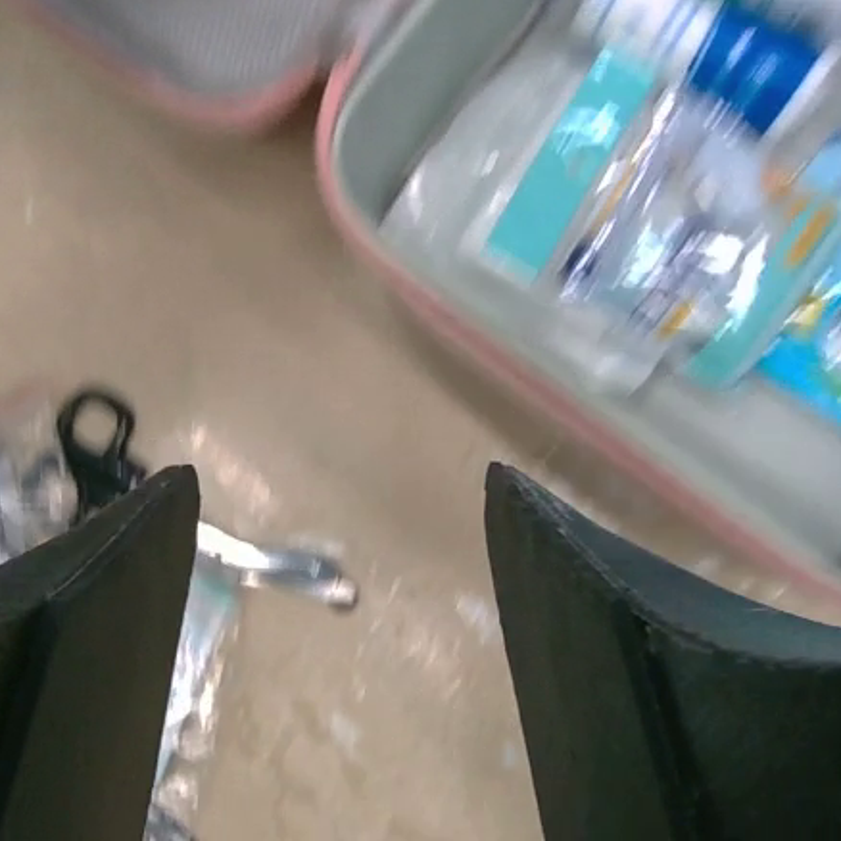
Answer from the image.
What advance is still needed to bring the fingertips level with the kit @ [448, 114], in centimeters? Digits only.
17.3

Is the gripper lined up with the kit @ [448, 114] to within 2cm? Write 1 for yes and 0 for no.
0

